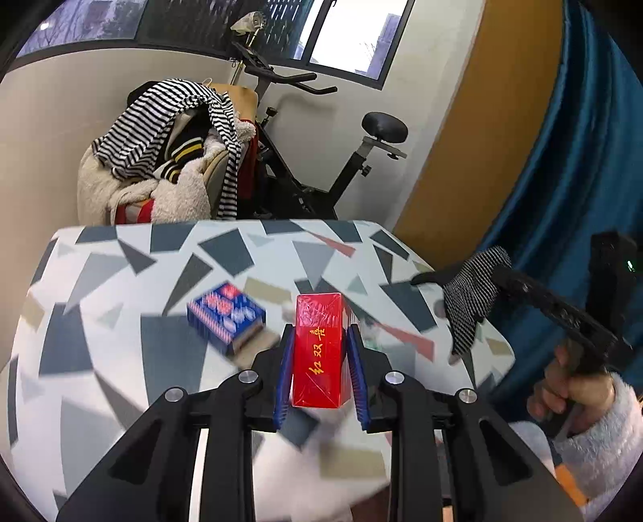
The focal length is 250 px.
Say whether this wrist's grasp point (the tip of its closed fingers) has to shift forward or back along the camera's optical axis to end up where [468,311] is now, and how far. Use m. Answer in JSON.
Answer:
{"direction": "forward", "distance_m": 0.064}

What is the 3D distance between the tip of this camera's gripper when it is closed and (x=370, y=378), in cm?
5.5

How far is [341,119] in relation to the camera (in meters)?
1.14

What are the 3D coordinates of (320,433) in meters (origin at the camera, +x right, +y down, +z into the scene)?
(0.001, 0.200, 0.248)

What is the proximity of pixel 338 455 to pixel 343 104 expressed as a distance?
138.6 centimetres

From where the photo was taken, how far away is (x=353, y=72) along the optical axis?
1079 mm

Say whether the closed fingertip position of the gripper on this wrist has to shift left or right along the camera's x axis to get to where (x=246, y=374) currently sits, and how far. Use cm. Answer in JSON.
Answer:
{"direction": "left", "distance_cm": 2.5}

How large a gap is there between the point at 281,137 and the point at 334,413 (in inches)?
54.54

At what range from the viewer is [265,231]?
56.1 centimetres

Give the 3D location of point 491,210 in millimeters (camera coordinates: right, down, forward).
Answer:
(555, -182, 646)

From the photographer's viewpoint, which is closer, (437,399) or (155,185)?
(437,399)

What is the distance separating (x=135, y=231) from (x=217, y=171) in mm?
289

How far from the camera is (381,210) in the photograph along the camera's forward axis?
1332 millimetres

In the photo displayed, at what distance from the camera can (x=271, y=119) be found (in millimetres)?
1231

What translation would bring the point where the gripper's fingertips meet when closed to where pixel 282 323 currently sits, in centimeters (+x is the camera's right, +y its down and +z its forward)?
(-5.7, 5.2, 23.9)

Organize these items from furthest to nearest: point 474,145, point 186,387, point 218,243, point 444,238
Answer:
1. point 444,238
2. point 474,145
3. point 218,243
4. point 186,387

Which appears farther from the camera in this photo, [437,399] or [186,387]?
[186,387]

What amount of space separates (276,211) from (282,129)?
53.7 cm

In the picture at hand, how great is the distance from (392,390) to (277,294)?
0.36m

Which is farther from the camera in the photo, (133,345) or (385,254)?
(385,254)

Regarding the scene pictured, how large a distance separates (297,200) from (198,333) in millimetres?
773

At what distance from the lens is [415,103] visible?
0.99m

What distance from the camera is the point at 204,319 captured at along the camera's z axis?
0.941ft

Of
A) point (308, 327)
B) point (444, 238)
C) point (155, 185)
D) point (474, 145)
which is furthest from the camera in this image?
point (444, 238)

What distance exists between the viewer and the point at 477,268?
20.4cm

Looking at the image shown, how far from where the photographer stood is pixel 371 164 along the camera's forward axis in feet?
4.01

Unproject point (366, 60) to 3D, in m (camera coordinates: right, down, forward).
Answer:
(0.262, -1.164, 1.016)
